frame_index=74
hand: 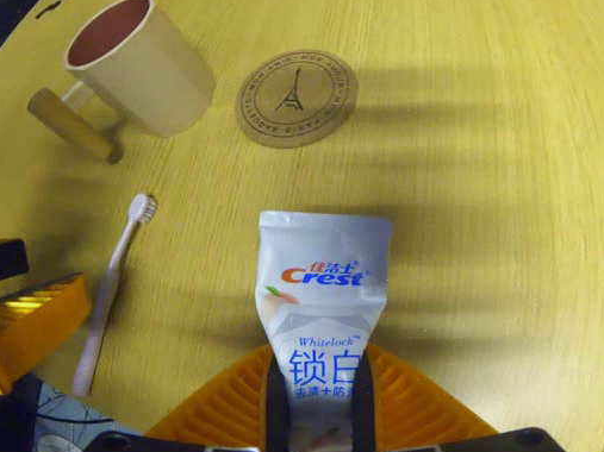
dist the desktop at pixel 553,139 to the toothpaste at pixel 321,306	18.8 cm
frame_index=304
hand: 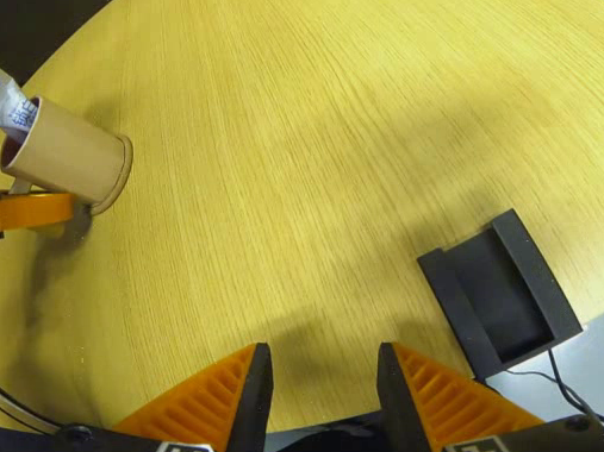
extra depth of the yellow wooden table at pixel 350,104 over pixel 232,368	10.4 cm
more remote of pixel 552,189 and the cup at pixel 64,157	The cup at pixel 64,157
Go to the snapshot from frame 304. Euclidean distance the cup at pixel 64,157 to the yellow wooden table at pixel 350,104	23.5 cm
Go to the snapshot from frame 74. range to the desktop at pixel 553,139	19.8 cm
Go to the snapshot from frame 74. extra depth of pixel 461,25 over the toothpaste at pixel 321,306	10.7 cm
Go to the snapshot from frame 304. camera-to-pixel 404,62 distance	22.3 cm
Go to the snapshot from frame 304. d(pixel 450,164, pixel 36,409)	49.9 cm
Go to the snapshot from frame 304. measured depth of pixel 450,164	19.4 cm
